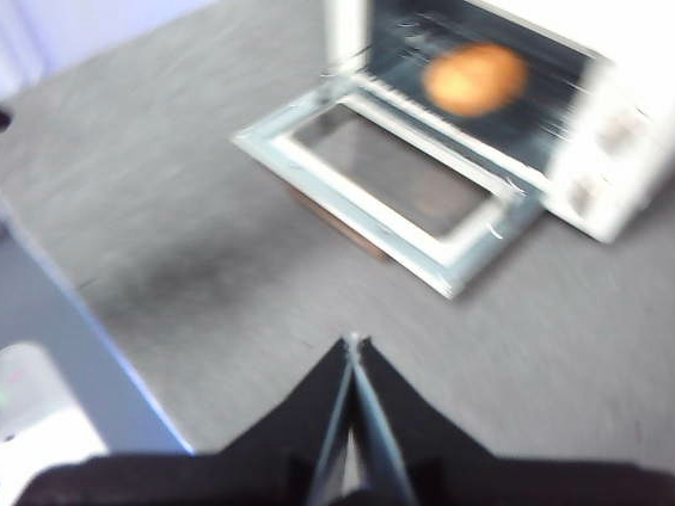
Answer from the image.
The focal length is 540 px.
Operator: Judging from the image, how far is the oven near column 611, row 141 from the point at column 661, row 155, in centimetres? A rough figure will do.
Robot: 4 cm
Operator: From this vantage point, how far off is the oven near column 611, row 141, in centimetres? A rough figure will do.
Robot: 42 cm
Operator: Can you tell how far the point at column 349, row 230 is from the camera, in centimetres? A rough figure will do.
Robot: 54 cm
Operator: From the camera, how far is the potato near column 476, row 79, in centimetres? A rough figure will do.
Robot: 49 cm
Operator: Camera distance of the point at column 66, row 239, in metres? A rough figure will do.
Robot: 0.55 m
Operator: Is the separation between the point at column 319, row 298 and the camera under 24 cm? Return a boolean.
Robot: False
